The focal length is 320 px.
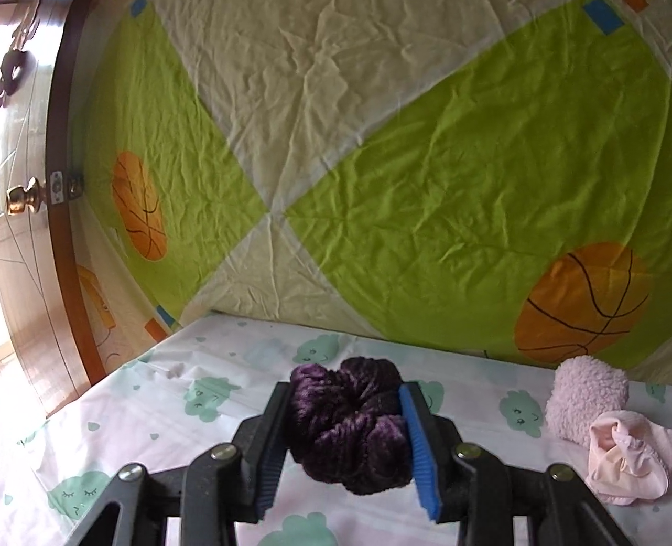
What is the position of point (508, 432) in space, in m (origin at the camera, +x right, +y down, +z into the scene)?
(0.142, 0.127, 0.210)

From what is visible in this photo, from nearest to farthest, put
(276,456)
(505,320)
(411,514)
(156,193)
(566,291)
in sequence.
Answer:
(276,456), (411,514), (566,291), (505,320), (156,193)

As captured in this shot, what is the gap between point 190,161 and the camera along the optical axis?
0.33 metres

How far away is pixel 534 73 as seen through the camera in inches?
7.44

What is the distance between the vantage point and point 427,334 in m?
0.31

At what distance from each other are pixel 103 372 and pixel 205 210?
429 mm

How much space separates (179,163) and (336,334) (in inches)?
10.86

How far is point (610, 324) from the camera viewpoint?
0.23 meters

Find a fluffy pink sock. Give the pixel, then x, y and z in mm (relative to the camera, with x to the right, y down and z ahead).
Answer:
[585,398], at (187, 87, 171)

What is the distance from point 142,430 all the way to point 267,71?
339 mm

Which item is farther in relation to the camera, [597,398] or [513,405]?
[513,405]

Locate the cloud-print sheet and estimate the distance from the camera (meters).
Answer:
[135, 455], 0.175 meters

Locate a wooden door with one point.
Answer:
(57,266)

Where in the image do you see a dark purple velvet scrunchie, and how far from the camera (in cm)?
(347, 428), 9.4 cm

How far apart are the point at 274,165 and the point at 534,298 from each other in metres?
0.27

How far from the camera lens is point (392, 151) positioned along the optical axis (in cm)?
25.3

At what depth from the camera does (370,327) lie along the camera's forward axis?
1.099ft

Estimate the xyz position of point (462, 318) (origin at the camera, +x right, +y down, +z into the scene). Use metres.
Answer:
(0.120, 0.042, 0.286)

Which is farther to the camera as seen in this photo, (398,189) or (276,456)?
(398,189)

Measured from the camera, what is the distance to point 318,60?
0.811ft

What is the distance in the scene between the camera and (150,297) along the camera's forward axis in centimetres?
47.0
